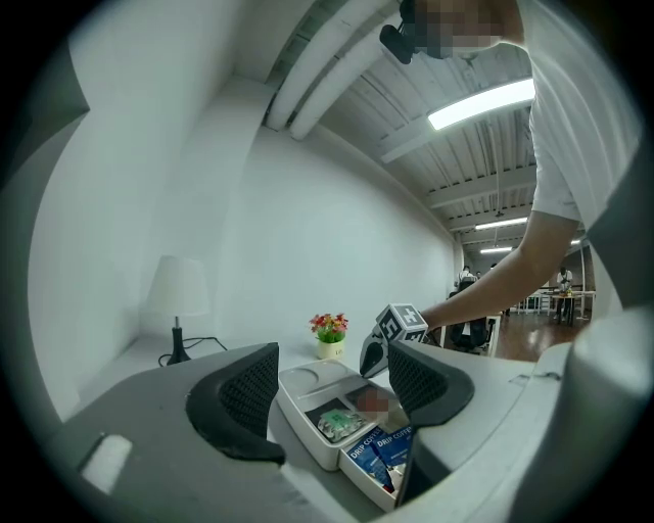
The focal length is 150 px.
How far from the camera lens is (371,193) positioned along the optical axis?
1.714 meters

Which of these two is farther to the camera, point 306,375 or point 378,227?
point 378,227

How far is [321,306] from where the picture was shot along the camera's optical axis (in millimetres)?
1256

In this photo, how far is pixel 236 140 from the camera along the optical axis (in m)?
0.744

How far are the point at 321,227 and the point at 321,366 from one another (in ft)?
3.549

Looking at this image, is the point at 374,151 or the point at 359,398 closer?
the point at 359,398

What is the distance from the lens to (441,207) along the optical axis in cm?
307.7

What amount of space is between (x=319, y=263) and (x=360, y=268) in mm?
478

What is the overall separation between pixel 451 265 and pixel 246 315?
15.624 feet

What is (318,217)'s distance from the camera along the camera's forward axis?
128.4 centimetres

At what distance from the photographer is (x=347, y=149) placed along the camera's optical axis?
153.7 cm

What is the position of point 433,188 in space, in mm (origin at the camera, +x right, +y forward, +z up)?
(2035, 2506, 1447)

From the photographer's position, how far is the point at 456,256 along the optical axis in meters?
3.905

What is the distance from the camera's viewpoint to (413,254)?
222.0 cm

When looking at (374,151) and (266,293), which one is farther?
(374,151)

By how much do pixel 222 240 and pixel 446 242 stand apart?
4.442 m

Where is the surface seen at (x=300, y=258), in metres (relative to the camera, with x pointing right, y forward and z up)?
(-0.220, 1.178, 0.027)
